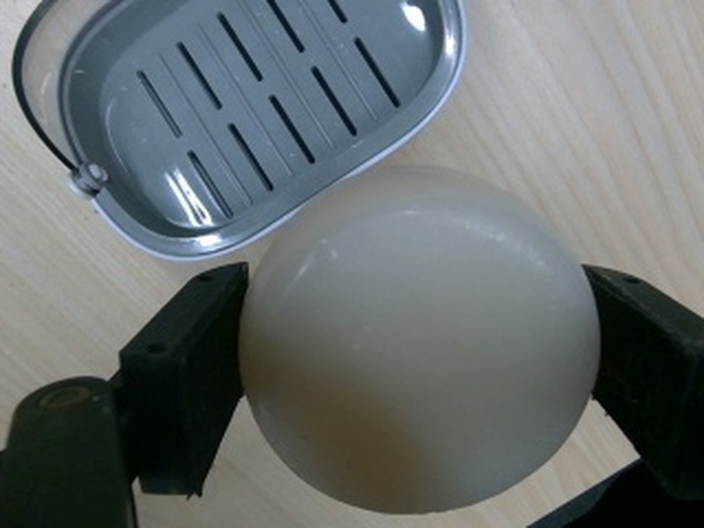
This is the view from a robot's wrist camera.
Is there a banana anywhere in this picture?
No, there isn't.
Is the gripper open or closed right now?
It's partly open, with its fingers on either side of a rounded object.
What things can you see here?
A grey slotted tray with a handle, a smooth off-white rounded object, and black gripper fingers over a light wood-grain surface.
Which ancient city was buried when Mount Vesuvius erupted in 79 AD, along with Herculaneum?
Pompeii
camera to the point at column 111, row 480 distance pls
2.0 inches
